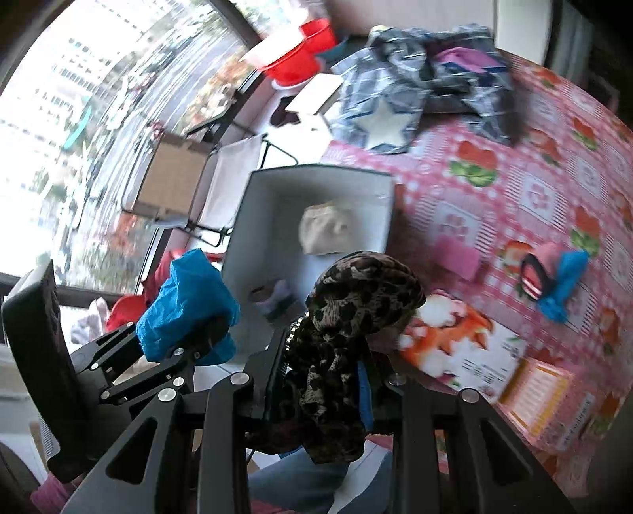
**So how far away from us is the point at <203, 271> in this picture in centimeters?**
16.5

**the depth at the point at <156, 101> in centimeters?**
125.8

**Which has the lower depth value, the point at <453, 122> or the point at <361, 275>?**
point at <361, 275>

**What depth would a depth sensor at the camera report for the point at <459, 224> in centimeters?**
30.2

**The point at <349, 273> from the point at <453, 122>, distance in centimeters?**
41.3

**How far is the point at <156, 101> from the point at <363, 137> in centimeters?**
197.8

